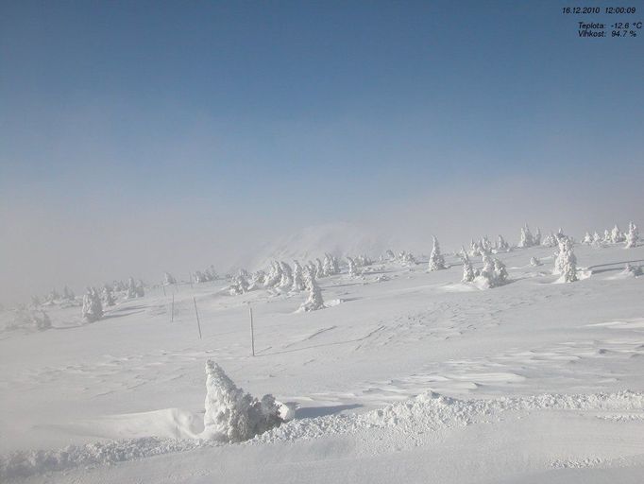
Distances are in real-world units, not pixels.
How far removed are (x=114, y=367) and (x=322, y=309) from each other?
69.4 feet

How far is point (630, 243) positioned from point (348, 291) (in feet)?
179

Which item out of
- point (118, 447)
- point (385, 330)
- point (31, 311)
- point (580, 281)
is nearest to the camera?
point (118, 447)

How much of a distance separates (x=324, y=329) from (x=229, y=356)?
7999mm

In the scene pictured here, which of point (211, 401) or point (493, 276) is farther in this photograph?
point (493, 276)

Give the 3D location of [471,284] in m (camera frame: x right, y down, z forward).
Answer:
(16.02, 4.50, 42.00)

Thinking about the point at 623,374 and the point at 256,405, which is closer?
the point at 256,405

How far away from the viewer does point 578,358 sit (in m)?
12.9

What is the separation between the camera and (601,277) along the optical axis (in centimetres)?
3641

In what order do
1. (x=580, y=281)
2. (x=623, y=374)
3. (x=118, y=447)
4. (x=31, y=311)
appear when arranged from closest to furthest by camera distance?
(x=118, y=447) → (x=623, y=374) → (x=580, y=281) → (x=31, y=311)

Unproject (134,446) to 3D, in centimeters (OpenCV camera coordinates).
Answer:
(-342, 374, 717)

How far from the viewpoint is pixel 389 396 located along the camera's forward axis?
421 inches

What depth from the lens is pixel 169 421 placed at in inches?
385

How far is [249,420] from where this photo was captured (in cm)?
776

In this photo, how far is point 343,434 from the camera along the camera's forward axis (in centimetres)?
709

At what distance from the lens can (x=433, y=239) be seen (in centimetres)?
7294

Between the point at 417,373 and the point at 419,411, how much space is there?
7.00 metres

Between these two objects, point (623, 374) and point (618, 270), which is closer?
point (623, 374)

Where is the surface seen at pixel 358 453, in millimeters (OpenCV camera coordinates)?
(605, 3514, 6531)

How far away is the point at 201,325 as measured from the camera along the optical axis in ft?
142

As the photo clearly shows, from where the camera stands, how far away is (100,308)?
62.6m

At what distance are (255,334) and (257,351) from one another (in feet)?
22.4

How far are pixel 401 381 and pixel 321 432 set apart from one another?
6353mm
